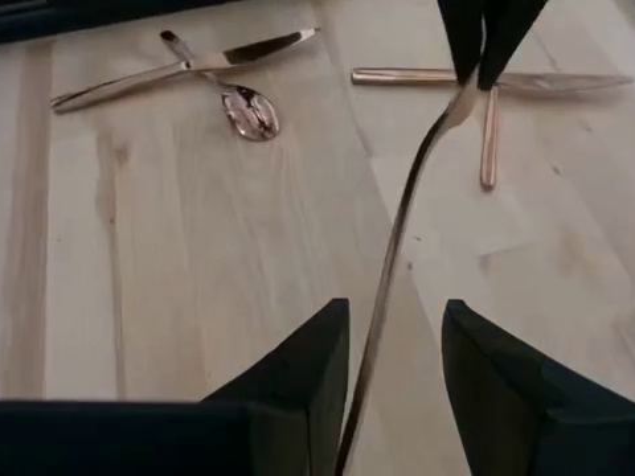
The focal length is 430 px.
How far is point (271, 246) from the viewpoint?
0.297 metres

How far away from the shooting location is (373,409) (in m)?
0.246

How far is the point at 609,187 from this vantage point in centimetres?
29.8

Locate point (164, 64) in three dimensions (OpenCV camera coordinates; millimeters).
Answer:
(-131, -150, 380)

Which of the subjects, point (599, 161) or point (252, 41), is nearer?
point (599, 161)

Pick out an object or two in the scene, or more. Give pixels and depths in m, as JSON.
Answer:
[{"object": "spoon", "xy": [252, 113], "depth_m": 0.347}]

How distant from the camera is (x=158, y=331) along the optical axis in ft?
0.910

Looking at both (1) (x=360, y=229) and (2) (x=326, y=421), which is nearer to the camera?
(2) (x=326, y=421)

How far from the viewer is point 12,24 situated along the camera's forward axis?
15.40 inches

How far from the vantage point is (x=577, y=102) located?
13.15 inches

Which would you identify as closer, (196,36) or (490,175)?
(490,175)

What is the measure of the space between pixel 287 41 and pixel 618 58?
0.290m

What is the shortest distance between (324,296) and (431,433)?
0.103 metres

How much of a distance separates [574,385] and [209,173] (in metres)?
0.299

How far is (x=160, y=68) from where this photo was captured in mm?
368

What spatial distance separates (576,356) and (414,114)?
21.0 centimetres

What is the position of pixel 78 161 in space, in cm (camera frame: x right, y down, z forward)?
(-18.0, -5.8, 34.0)

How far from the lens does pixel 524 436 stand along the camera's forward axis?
0.061m
